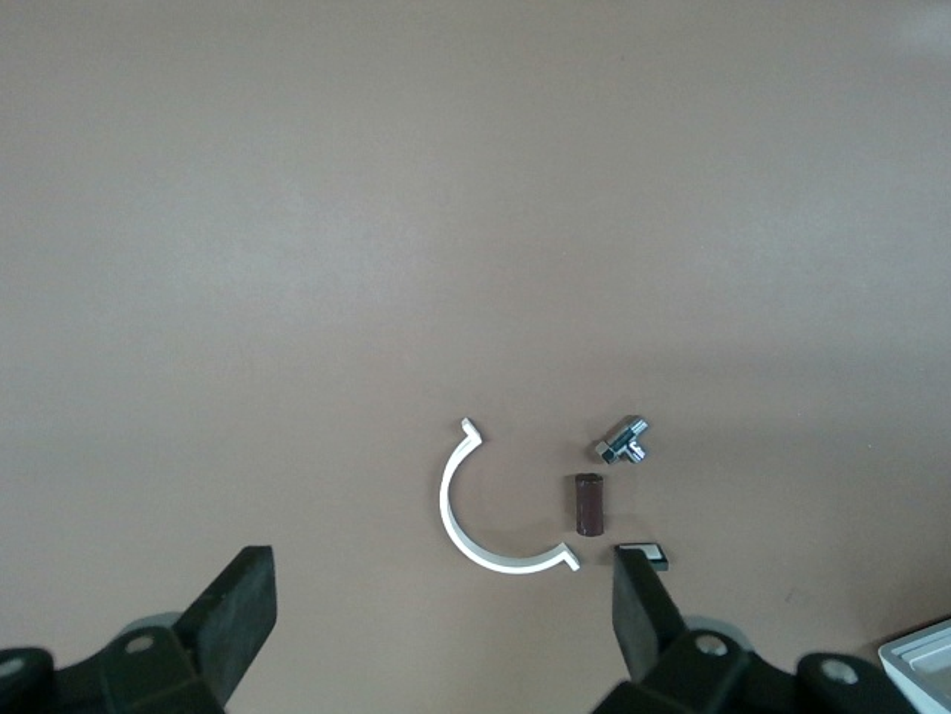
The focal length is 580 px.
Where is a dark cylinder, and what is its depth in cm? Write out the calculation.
Pixel: (589, 484)
Endpoints: (589, 473), (589, 536)
Size in the image = 536 − 473 = 63 px
Actual size ≈ 6.7 cm
Distance from the camera = focal length × actual size / size in the image = 580 × 6.7 / 63 = 61.7 cm
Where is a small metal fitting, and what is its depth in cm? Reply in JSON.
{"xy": [621, 445], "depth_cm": 60.3}
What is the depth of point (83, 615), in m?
0.65
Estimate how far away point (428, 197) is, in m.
0.60
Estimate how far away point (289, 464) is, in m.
0.63
